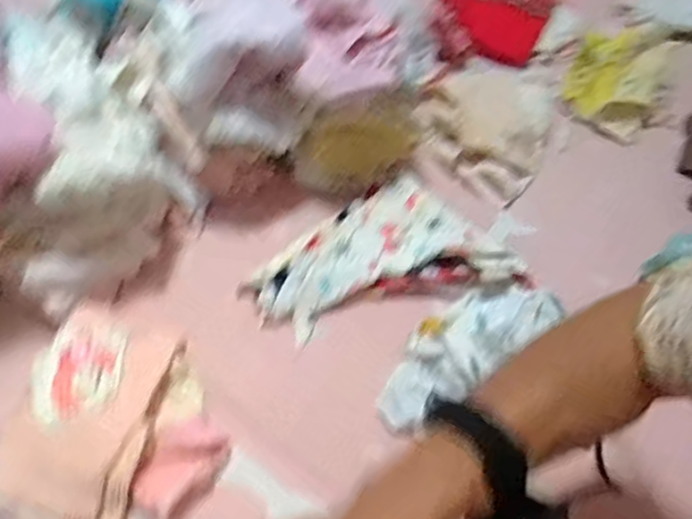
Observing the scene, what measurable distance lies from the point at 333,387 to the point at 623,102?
1.652ft

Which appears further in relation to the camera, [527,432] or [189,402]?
[189,402]

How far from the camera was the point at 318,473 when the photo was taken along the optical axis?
52.4 cm

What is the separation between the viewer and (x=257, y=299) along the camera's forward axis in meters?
0.608

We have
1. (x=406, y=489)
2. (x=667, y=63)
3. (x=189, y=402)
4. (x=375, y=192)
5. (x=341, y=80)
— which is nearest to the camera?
(x=406, y=489)

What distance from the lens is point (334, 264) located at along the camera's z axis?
0.624m

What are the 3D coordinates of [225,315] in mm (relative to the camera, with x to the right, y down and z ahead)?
(-111, 52, 599)

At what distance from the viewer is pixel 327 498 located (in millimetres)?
516

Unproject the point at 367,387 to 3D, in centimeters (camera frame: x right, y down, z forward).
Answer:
(1.9, 11.3, 57.2)

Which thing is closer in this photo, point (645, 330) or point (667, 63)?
point (645, 330)

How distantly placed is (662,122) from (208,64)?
0.574 metres

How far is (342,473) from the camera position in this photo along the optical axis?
52.4cm

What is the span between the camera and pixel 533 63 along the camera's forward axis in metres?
0.868

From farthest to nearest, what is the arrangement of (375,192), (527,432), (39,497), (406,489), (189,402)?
(375,192)
(189,402)
(39,497)
(527,432)
(406,489)

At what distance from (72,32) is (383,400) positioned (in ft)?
1.492

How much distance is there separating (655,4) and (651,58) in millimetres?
191

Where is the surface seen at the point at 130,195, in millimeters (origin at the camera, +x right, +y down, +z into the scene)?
(-184, -54, 560)

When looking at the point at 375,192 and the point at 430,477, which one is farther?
the point at 375,192

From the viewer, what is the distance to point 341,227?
0.651 metres

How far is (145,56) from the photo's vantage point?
660 mm

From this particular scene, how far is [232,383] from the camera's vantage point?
560mm

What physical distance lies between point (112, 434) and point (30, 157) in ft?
0.747

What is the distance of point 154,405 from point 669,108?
0.702m
